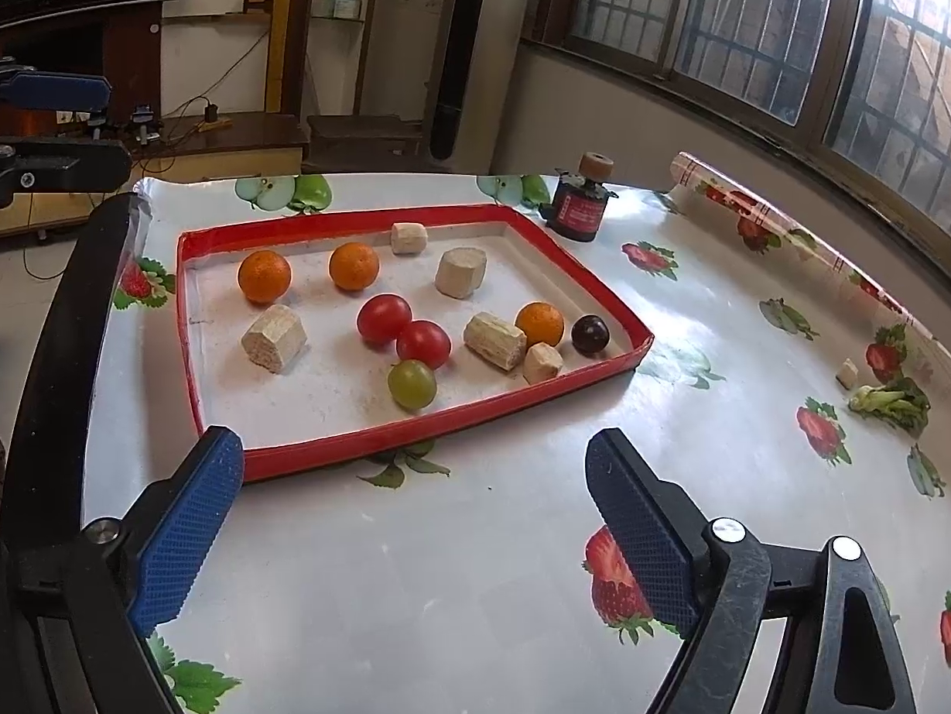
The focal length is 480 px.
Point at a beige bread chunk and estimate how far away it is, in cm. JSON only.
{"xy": [500, 342], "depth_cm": 29.2}
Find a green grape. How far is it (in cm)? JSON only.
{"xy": [414, 388], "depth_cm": 25.5}
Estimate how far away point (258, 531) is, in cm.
19.2
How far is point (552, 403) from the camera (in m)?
0.287
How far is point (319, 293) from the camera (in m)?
0.339
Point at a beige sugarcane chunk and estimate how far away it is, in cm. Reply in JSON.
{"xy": [543, 363], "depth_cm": 28.7}
